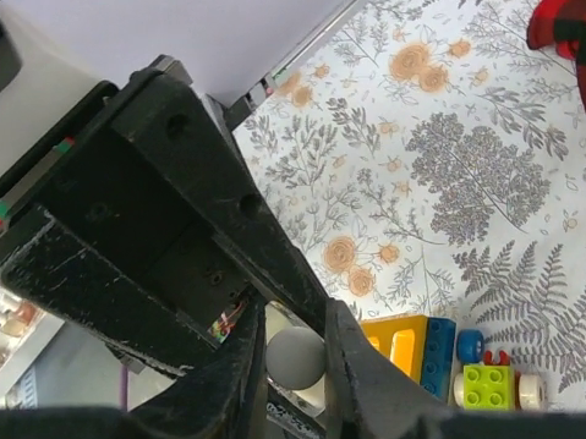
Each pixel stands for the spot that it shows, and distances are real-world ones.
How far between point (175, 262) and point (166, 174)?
4.5 centimetres

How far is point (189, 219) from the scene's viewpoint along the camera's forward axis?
0.178 metres

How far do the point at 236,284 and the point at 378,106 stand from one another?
420 mm

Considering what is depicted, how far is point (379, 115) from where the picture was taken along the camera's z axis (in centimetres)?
57.5

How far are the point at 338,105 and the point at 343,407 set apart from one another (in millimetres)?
567

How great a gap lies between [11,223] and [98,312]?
0.105ft

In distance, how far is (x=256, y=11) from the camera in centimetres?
71.1

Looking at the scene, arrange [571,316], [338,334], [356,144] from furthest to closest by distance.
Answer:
1. [356,144]
2. [571,316]
3. [338,334]

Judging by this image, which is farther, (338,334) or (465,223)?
(465,223)

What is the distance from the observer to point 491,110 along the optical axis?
497 mm

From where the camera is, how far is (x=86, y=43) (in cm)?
66.8

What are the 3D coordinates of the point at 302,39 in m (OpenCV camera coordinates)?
(0.014, -0.249, 0.746)

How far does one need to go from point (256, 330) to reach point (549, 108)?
0.435 m

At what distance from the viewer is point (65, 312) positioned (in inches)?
5.48

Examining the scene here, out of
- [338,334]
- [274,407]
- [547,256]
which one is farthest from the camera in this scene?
[547,256]

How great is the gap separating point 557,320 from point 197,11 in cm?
55.1

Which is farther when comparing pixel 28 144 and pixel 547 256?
pixel 547 256

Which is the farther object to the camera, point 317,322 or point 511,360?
point 511,360

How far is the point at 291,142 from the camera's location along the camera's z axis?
644 mm

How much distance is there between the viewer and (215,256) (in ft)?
0.635

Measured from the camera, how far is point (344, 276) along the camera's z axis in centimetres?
53.3

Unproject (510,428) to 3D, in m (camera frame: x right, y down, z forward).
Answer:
(0.014, 0.013, 0.033)

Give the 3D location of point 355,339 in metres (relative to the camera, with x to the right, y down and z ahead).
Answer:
(0.013, 0.025, 0.109)
